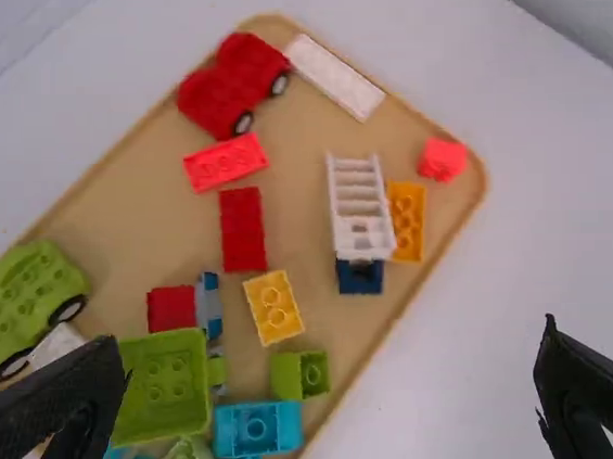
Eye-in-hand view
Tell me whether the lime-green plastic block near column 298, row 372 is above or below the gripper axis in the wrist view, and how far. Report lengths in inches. Down by 6.2in.
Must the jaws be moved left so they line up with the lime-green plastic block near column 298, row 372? Yes.
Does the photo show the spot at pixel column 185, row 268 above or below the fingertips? Above.
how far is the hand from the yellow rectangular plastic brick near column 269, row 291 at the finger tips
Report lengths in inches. 8.8in.
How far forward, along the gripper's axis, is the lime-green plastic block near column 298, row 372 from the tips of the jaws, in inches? 5.4in.
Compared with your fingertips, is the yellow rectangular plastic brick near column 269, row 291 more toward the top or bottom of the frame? Top.
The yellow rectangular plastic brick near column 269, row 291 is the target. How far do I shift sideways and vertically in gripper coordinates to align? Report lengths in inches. Left by 1.7in, down by 4.8in.
